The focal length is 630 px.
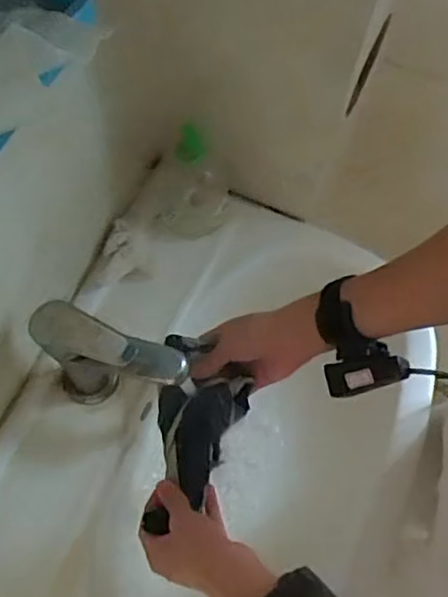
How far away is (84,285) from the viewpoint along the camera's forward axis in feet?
2.36

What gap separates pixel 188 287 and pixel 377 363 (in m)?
0.29

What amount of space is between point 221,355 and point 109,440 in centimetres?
15.6

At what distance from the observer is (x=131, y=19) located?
0.62m

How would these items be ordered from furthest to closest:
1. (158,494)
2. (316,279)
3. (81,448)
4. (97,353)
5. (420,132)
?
(420,132) > (316,279) > (81,448) > (158,494) > (97,353)

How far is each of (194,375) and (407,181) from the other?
529mm

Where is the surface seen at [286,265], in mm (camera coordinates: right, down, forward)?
(79, -42, 792)

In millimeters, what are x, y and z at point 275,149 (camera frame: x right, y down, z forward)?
(73, -211, 887)

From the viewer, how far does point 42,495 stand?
643 mm

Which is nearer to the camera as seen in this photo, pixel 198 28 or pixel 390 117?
pixel 198 28

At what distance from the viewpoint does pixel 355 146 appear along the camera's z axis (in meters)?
0.92

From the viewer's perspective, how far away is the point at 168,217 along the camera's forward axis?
2.543 feet

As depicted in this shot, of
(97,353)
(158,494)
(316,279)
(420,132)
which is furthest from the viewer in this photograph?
(420,132)

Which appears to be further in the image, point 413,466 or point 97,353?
point 413,466

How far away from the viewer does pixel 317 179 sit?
0.95 m

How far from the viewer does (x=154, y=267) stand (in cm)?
74.6

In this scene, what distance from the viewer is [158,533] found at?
1.894 feet

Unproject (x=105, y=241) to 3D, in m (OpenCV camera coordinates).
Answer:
(-0.133, -0.065, 0.713)

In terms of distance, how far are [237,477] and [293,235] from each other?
314 millimetres

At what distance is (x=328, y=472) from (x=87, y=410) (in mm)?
280

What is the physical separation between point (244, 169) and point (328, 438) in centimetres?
39.4

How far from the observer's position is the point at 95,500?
2.186 feet
